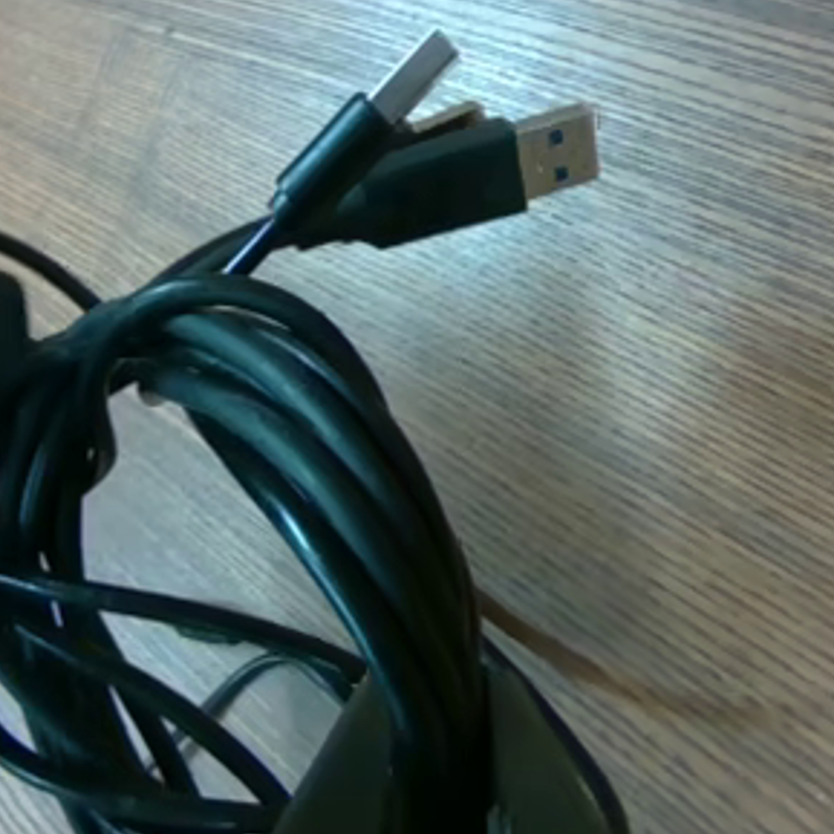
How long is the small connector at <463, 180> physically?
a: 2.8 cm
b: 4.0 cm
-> b
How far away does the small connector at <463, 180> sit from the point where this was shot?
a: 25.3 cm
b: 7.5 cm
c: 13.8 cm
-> c
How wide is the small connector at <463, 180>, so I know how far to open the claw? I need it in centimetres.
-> 1.5 cm
